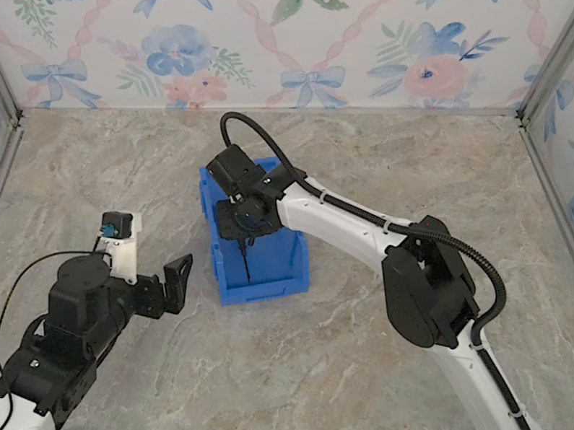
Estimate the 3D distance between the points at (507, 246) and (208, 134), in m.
0.64
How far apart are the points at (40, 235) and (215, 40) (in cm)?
52.3
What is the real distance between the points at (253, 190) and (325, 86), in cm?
54.5
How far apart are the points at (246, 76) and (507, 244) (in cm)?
62.7
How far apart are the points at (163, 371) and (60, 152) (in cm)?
53.1
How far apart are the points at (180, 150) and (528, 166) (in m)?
0.74
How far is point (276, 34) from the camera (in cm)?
110.9
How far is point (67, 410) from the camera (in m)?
0.56
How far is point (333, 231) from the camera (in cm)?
66.7
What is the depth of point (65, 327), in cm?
58.3
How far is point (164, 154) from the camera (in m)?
1.15
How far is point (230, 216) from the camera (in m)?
0.91
